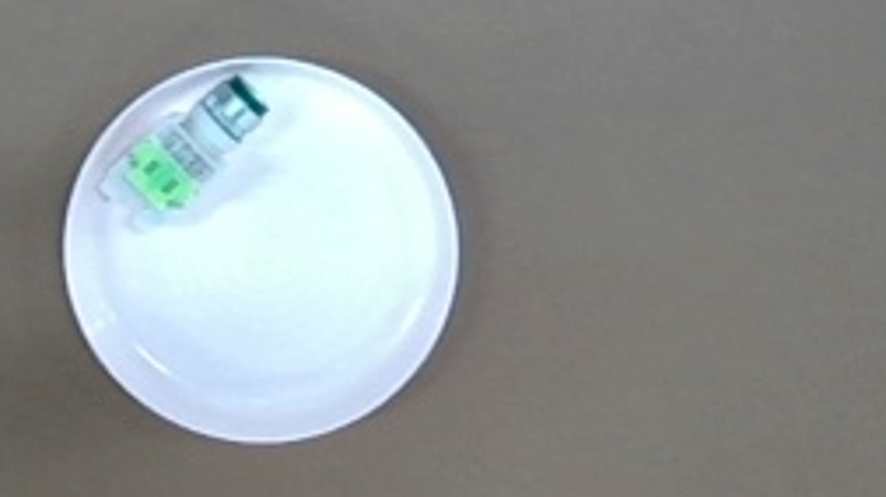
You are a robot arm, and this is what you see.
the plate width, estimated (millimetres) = 185
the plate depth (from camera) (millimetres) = 654
